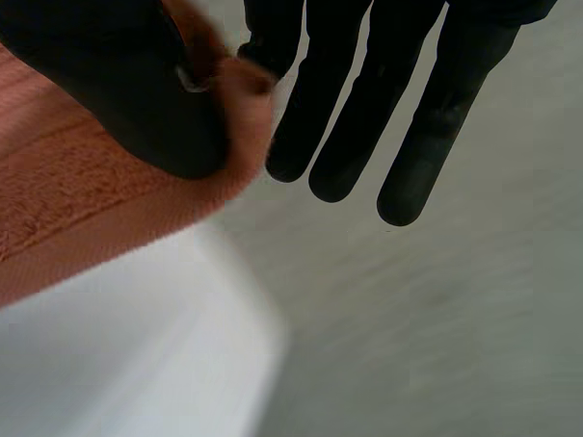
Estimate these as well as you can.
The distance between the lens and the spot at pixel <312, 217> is 58.3 centimetres.
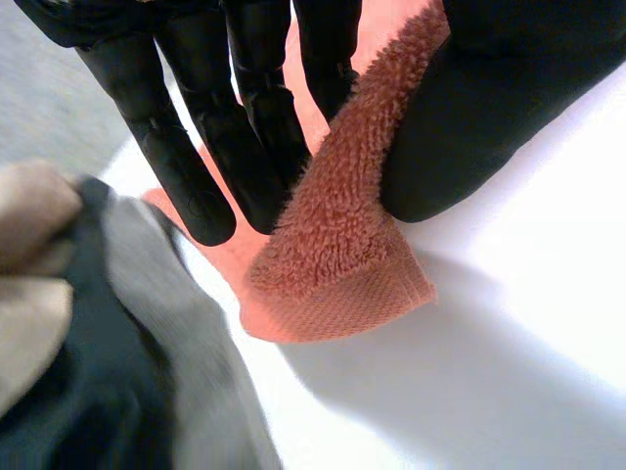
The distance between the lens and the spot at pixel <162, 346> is 23.5 centimetres.
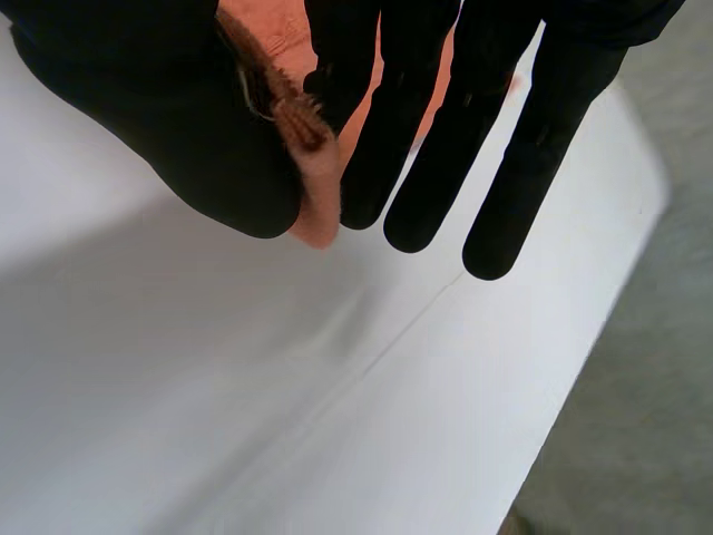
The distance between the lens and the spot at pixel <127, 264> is 20.2 centimetres.
